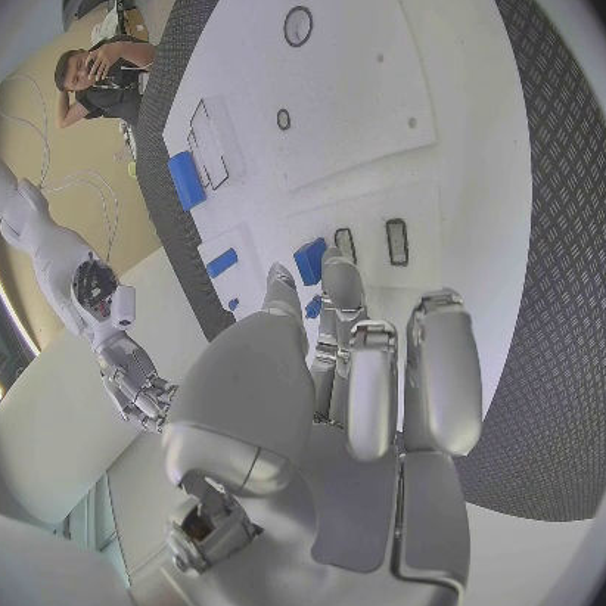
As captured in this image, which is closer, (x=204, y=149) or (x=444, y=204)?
(x=444, y=204)

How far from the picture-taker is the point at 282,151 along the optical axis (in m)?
0.129

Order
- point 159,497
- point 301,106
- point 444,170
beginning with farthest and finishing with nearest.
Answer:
point 159,497 → point 301,106 → point 444,170

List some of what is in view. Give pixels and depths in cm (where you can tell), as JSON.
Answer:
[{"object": "white task board", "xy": [376, 84]}, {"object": "blue bar", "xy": [223, 263], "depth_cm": 21.1}, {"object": "blue cylinder", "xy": [186, 182], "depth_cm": 20.4}]

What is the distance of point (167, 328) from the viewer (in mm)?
1352

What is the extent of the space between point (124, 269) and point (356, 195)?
1.680 m

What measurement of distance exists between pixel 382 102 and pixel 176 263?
1.873ft

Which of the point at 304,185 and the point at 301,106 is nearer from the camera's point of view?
the point at 301,106

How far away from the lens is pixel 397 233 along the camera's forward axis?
0.107 metres

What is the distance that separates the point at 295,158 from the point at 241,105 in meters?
0.070

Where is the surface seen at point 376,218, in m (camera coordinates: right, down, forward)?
(0.045, -0.041, 0.112)

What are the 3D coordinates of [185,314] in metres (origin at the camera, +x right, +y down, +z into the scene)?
(-0.984, 0.075, 1.478)

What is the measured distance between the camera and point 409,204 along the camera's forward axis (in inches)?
3.81

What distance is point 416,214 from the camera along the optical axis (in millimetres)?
97

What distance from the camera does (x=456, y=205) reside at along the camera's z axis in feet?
0.272

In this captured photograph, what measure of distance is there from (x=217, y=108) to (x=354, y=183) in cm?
13.8

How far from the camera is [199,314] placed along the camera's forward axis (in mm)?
545

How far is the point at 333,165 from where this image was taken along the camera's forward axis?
0.365 ft
